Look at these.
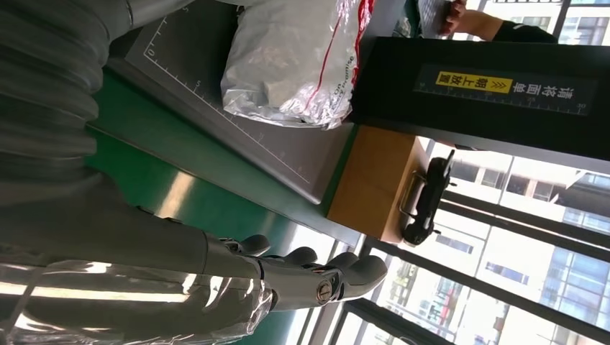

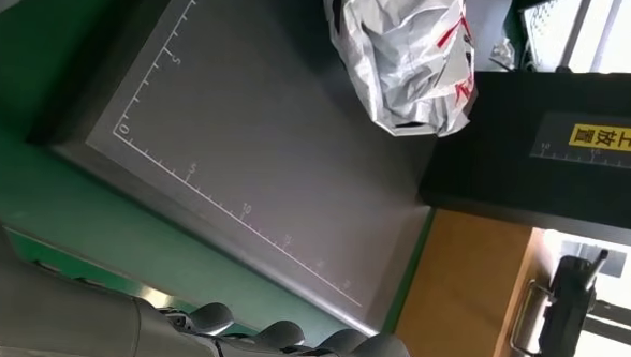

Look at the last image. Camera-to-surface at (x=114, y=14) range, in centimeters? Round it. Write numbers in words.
twenty-two centimetres
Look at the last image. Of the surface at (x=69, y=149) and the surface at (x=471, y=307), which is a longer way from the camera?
the surface at (x=471, y=307)
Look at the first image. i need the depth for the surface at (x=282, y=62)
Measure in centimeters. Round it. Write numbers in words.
twenty-four centimetres
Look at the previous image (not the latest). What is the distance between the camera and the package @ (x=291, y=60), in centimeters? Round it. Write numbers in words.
twenty-four centimetres
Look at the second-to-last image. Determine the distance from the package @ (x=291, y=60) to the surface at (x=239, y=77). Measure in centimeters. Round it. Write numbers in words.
four centimetres
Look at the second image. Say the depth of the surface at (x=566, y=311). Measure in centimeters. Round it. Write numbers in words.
fifty-three centimetres
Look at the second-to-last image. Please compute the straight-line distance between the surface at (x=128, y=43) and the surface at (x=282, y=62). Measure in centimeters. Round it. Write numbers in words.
eleven centimetres
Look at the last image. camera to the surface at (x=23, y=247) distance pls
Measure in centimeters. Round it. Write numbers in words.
twenty-two centimetres
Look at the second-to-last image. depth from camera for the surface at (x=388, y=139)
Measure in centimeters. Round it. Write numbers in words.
fifty-seven centimetres
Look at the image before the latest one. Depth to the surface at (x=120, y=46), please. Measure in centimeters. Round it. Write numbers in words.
twenty-one centimetres
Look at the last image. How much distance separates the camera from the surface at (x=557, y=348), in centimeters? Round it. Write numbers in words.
fifty-two centimetres
